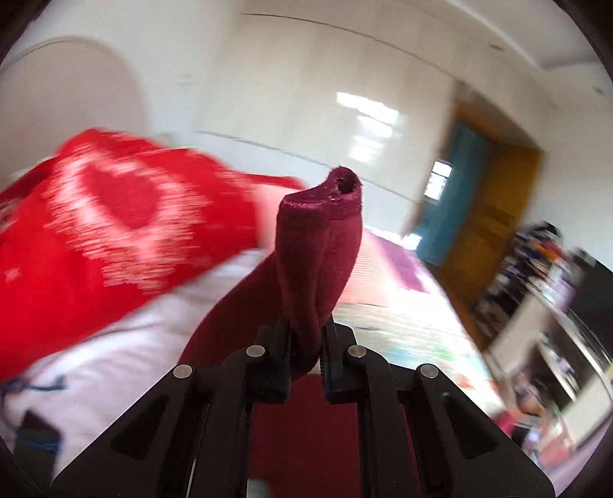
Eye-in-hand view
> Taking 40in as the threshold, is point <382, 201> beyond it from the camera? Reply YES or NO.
YES
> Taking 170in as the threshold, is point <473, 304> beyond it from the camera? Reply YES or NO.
NO
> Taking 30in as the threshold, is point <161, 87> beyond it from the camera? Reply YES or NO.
YES
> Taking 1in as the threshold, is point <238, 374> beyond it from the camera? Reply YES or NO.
YES
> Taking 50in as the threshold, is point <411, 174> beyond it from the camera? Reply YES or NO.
YES
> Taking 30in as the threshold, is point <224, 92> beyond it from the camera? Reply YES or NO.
YES
